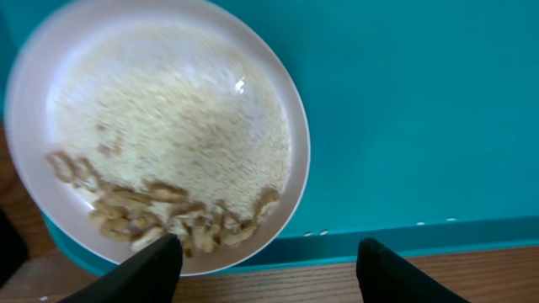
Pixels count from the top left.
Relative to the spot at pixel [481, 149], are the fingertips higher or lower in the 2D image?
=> lower
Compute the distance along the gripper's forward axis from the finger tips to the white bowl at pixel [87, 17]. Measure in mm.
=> approx. 94 millimetres
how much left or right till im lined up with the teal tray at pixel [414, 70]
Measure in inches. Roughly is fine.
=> right: 4 inches
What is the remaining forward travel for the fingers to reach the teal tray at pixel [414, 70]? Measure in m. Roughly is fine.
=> approx. 0.10 metres
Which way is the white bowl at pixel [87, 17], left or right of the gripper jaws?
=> left
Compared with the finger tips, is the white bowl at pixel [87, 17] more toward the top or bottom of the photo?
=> top
